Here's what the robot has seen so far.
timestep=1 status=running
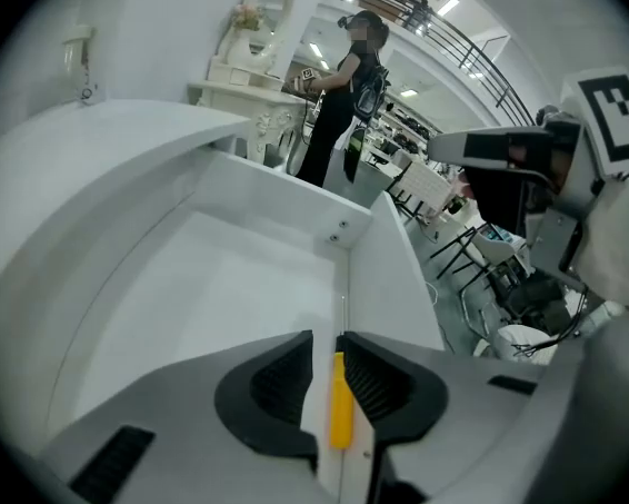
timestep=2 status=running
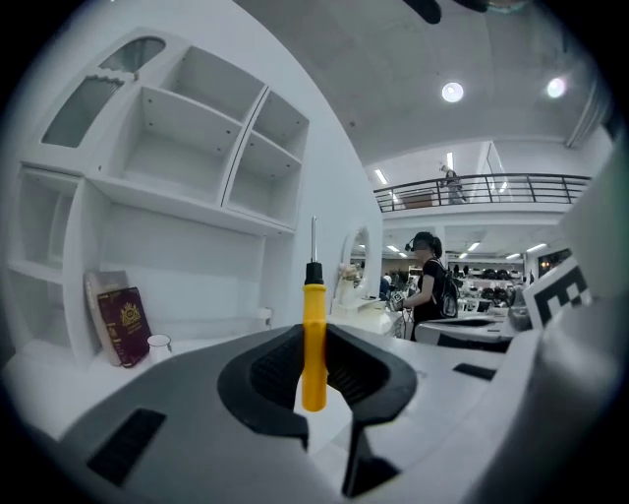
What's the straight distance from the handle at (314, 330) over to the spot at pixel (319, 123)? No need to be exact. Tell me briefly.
Just about 146 cm.
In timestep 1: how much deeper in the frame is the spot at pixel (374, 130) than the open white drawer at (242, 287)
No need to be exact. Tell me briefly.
Around 296 cm deeper.
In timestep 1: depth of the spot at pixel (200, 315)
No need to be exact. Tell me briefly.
It's about 15 cm away.
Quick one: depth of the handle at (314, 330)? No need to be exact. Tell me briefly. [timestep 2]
10 cm from the camera.
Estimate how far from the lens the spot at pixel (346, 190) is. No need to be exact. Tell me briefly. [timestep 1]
About 216 cm.
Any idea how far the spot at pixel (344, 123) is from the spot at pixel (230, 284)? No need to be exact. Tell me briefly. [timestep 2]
The distance is about 536 cm.
